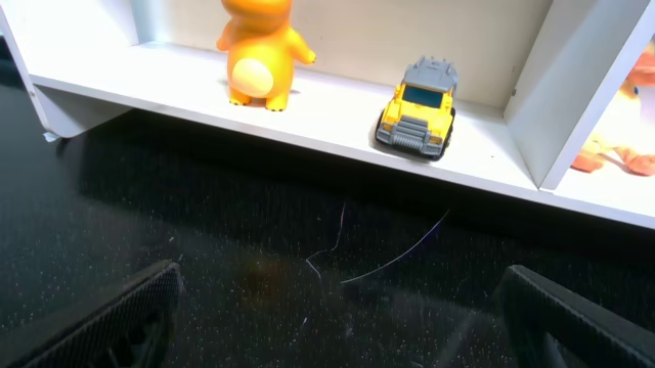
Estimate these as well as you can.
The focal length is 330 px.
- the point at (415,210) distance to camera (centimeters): 37.7
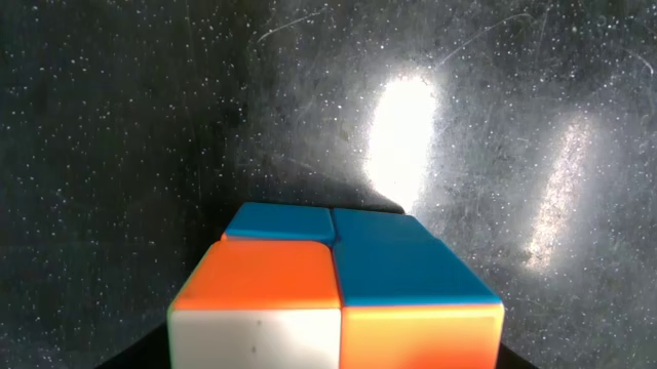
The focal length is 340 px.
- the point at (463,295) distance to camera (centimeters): 6.4
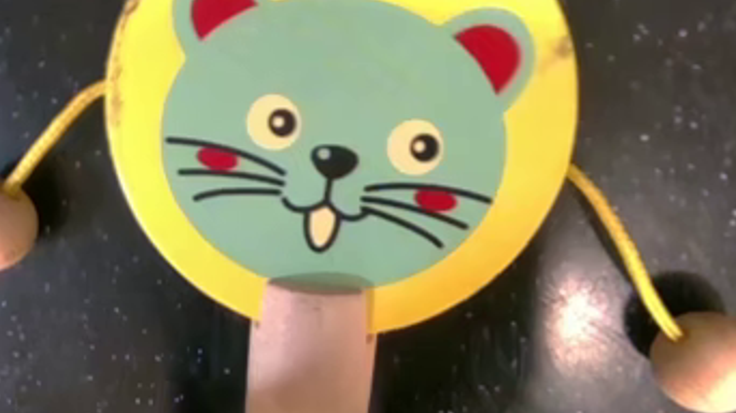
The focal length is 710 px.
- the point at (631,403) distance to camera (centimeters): 9.6
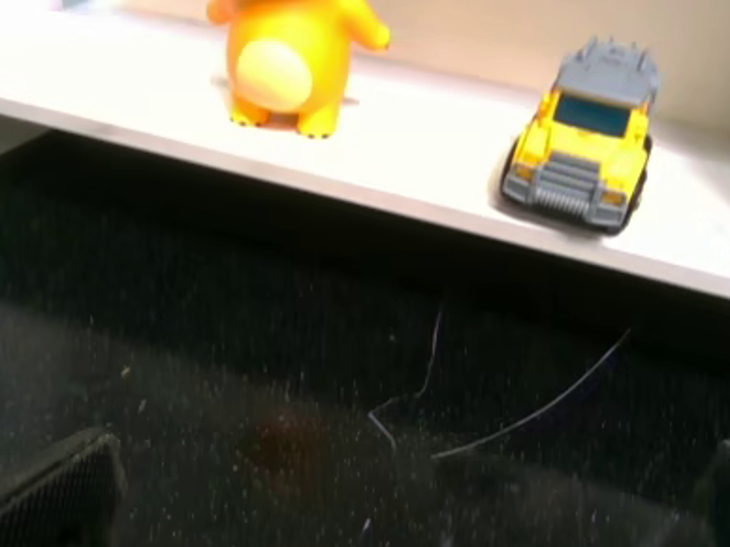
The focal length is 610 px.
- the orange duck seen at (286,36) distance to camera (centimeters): 30.5
